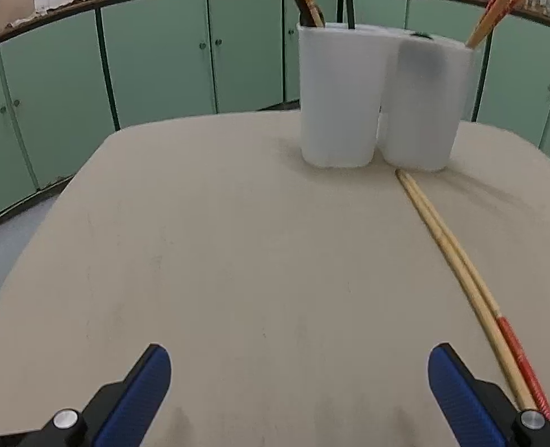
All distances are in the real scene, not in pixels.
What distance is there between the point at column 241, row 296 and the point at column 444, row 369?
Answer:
11.5 cm
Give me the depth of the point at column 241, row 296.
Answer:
18.3 cm
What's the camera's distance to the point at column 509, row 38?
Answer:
109.3 cm
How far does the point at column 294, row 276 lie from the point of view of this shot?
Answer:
19.2 cm
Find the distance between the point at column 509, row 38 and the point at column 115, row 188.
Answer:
160.0 cm
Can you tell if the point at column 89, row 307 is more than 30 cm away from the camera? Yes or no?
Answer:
No
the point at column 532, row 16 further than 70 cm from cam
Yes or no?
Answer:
Yes
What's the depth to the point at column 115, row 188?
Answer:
28.9 cm
